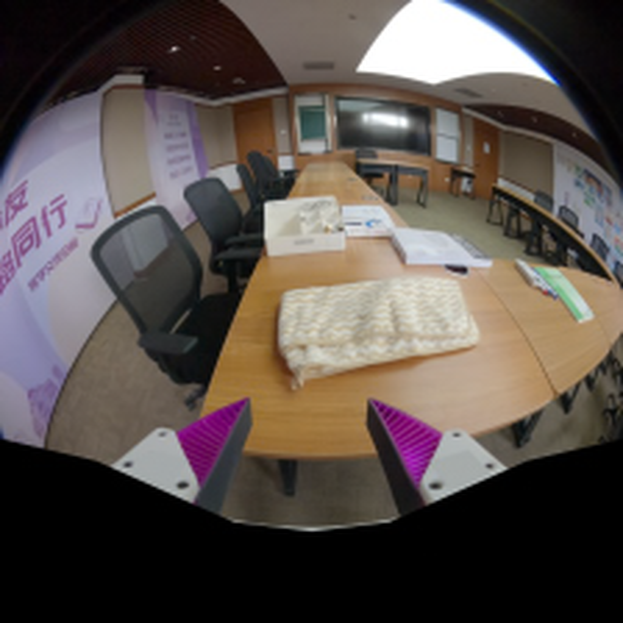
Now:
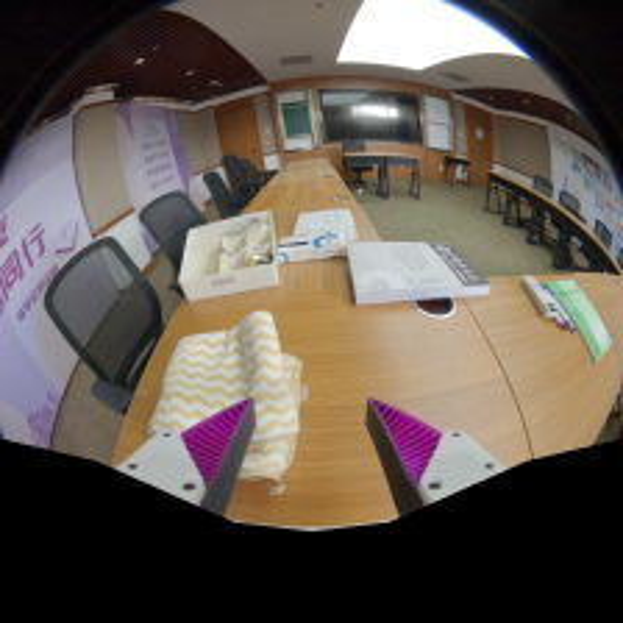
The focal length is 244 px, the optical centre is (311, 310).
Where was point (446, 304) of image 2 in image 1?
[463, 270]
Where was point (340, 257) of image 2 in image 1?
[385, 237]
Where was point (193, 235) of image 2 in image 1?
[268, 207]
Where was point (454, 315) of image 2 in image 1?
[469, 276]
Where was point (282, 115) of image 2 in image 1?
[299, 118]
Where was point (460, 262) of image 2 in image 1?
[470, 246]
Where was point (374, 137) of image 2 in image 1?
[383, 146]
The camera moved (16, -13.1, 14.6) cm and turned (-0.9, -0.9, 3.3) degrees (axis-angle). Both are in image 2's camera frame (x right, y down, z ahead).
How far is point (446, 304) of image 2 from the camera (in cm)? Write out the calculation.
In image 1: (463, 270)
Lens distortion: too large to triangulate
Depth ≈ 39.6 cm
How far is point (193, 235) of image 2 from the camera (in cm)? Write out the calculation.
In image 1: (268, 207)
Lens distortion: too large to triangulate
Depth ≈ 53.3 cm
